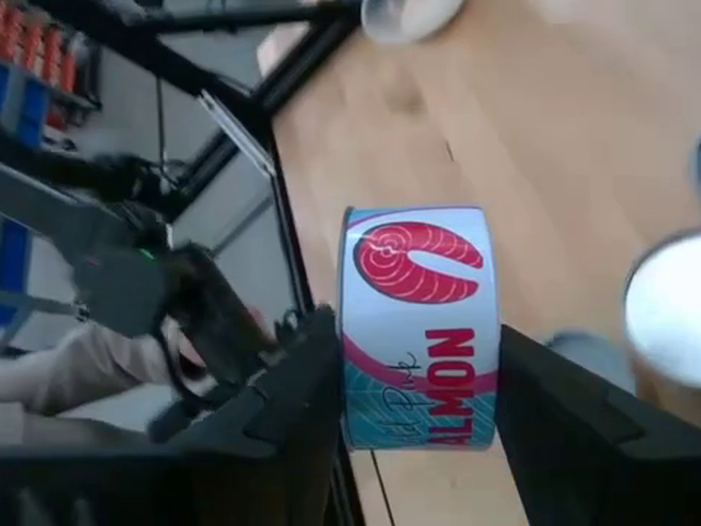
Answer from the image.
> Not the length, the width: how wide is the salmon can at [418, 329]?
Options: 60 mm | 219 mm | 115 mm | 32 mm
32 mm
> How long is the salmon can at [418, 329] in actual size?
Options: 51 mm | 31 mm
51 mm
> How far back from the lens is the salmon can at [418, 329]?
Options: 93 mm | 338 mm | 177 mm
93 mm
